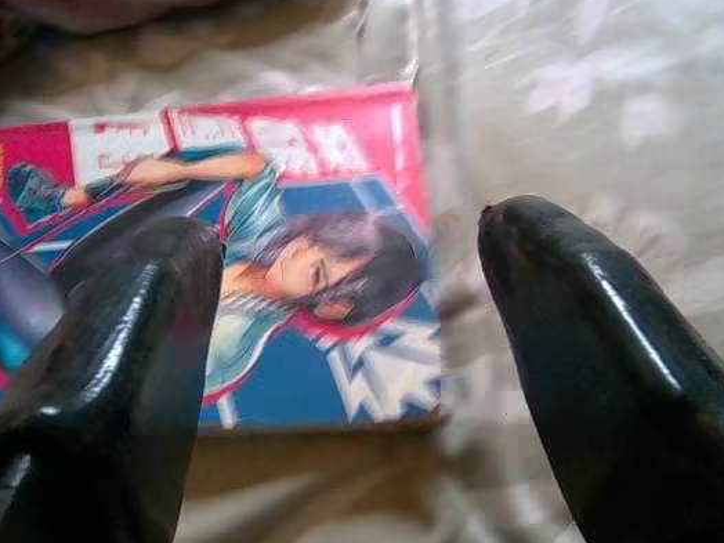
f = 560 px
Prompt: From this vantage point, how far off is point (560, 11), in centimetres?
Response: 27

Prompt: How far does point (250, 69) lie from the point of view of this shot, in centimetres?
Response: 27

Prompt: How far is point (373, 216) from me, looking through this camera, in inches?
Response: 8

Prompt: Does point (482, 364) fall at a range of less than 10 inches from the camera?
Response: yes

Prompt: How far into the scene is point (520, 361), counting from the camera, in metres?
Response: 0.09

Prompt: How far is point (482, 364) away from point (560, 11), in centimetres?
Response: 20

